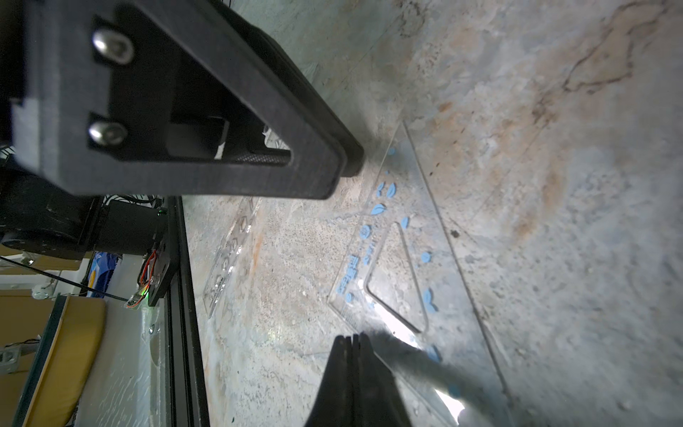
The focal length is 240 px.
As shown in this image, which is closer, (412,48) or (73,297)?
(412,48)

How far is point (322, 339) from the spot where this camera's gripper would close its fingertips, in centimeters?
2.0

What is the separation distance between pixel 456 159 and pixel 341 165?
42 mm

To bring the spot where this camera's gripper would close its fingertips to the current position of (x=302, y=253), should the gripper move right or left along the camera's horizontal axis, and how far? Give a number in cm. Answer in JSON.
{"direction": "left", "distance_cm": 2.5}

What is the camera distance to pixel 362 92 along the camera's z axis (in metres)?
0.127

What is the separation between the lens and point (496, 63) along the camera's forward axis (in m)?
0.083

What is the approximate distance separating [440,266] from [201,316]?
8.33 inches

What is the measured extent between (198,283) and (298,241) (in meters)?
0.153

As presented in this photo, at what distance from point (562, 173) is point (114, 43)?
12.0 cm

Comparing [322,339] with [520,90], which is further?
[322,339]

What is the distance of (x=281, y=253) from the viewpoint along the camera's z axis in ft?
0.484

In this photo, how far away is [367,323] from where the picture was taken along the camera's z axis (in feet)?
0.313

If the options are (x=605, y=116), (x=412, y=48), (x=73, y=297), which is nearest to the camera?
(x=605, y=116)

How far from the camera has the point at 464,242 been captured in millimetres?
78

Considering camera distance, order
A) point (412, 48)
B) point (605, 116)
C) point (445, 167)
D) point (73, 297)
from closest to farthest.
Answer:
point (605, 116), point (445, 167), point (412, 48), point (73, 297)

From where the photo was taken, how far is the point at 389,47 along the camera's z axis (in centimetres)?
12.1

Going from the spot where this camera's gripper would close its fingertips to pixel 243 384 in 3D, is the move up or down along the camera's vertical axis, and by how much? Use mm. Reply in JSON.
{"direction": "down", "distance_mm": 48}

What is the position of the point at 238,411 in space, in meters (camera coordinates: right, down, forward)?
(-0.064, 0.111, 0.141)

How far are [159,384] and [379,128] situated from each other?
0.946ft

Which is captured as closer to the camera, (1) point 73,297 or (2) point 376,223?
(2) point 376,223

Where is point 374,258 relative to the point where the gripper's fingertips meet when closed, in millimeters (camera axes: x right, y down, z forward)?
(11, -32, 4)

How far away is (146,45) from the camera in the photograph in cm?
6.2

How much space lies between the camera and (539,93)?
7.3cm

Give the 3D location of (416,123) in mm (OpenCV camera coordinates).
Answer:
(29, -34, 99)

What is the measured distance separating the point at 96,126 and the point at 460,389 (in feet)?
0.402

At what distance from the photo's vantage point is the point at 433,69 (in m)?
0.100

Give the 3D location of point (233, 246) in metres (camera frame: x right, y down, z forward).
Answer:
(-0.092, 0.027, 0.193)
